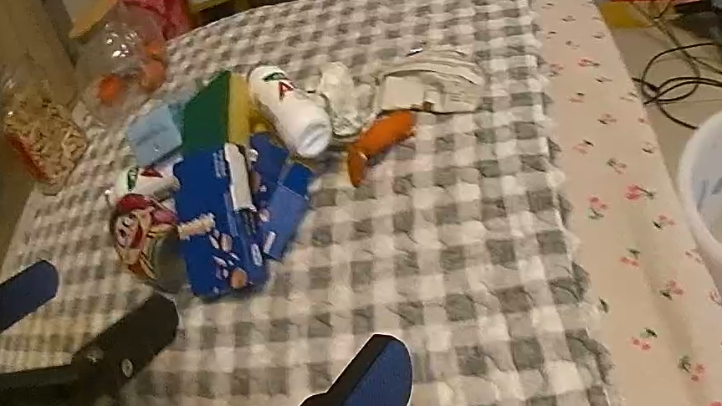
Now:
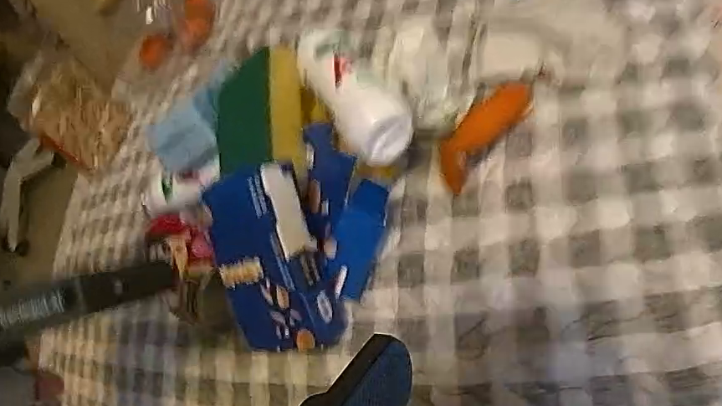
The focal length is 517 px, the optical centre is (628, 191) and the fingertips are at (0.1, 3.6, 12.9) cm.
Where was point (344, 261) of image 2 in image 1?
[273, 227]
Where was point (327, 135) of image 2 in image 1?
[267, 139]
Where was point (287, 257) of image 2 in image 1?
[235, 210]
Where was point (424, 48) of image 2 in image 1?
[342, 83]
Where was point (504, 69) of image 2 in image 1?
[397, 104]
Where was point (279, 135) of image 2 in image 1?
[234, 132]
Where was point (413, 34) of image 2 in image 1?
[335, 72]
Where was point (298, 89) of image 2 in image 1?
[248, 106]
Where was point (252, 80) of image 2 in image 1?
[215, 92]
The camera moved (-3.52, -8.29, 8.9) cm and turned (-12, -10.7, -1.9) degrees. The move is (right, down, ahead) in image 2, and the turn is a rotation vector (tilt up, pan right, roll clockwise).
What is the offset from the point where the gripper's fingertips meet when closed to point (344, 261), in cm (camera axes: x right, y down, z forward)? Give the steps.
Same point in image 1: (273, 227)
Lens distortion: significant, but it mostly cancels in the depth
Corrected for the turn = (273, 227) rotated by (12, 10.7, 1.9) degrees = (399, 110)
Parallax in y = 110 − 261 = -151 px
Pixels from centre = 110 − 191 = -81 px
Depth = (focal length × move down − pixels from centre × move ahead) / parallax = (517 × (-8.29) − (-81) × 8.9) / (-151) = (-4285.93 − (-720.9)) / (-151) = -3565.03 / (-151) = 23.6 cm
Right of the camera ≈ -14.7 cm
Down from the camera ≈ 3.6 cm
From the fingertips = (right, down, depth) − fingertips = (-14.7, 3.6, 23.6) − (0.1, 3.6, 12.9) = (-14.8, 0.0, 10.7) cm
Between the fingers? no
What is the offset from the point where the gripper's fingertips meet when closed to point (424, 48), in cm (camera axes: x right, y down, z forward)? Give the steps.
Same point in image 1: (342, 83)
Lens distortion: too large to triangulate
Depth ≈ 25.8 cm
Right of the camera ≈ -11.1 cm
Down from the camera ≈ -7.8 cm
From the fingertips = (right, down, depth) − fingertips = (-11.1, -7.8, 25.8) − (0.1, 3.6, 12.9) = (-11.2, -11.4, 12.9) cm
Between the fingers? no
